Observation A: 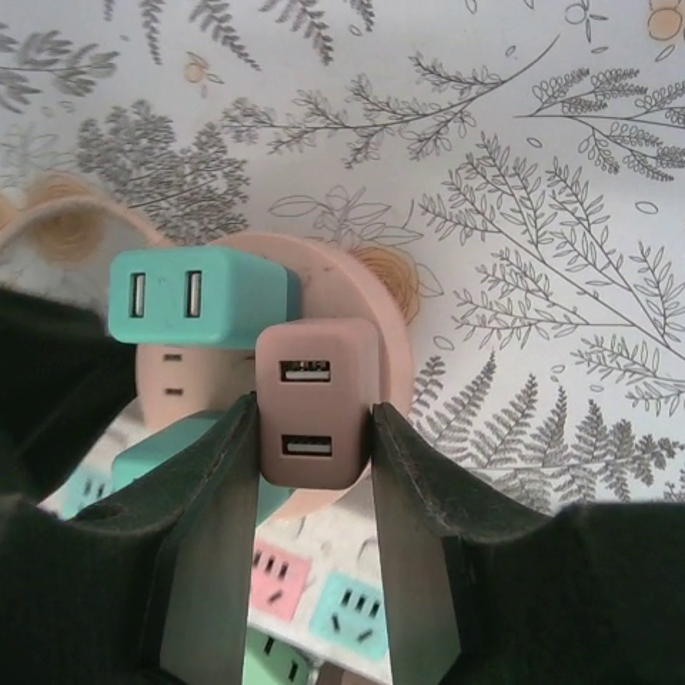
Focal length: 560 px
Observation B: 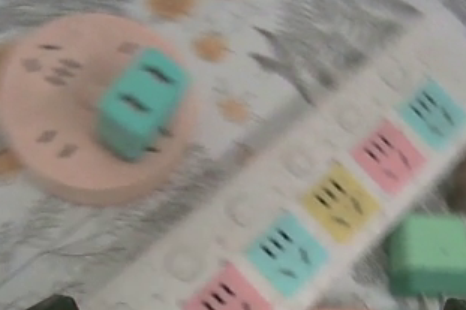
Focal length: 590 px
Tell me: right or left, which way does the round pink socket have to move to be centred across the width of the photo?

Right

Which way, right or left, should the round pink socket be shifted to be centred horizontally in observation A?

Right

